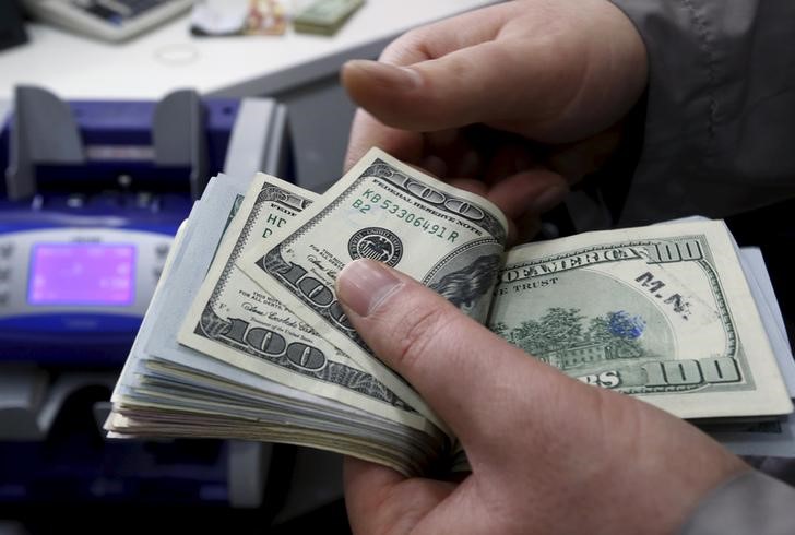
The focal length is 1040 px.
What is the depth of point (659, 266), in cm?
33.0
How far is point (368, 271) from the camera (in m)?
0.288
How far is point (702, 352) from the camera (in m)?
0.306
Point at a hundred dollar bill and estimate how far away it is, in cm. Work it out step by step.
Position in the image: (645, 319)
Edges: (501, 271), (774, 360)
Span in the image = sqrt((774 - 501)**2 + (360 - 271)**2) = 287 px
Real span ~ 8.8 cm
Depth = focal length * real span / span in the image = 1040 * 8.8 / 287 = 31.9 cm
